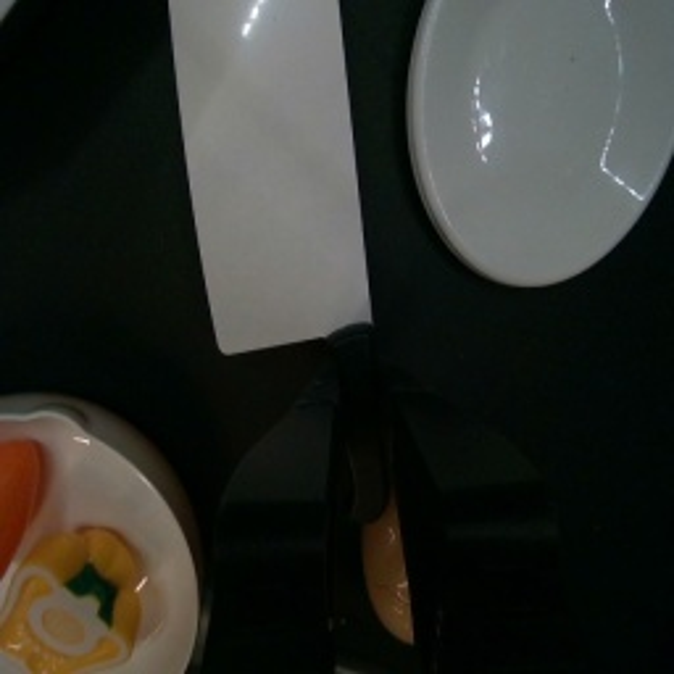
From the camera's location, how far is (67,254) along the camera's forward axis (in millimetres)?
134

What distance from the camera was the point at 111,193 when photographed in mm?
131

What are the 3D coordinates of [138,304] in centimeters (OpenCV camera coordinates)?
(-6.8, -0.8, 13.8)

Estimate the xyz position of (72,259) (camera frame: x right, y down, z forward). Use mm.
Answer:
(-87, -19, 134)

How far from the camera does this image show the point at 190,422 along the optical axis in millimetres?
148

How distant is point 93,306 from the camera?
138mm

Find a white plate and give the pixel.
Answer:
[546,132]

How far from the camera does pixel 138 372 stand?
14.3 centimetres

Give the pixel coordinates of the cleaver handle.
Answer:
(367, 469)

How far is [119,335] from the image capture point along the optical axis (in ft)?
0.459

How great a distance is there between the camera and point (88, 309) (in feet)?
0.451

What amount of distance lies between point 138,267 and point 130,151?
0.027 meters

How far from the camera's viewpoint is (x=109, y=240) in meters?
0.134
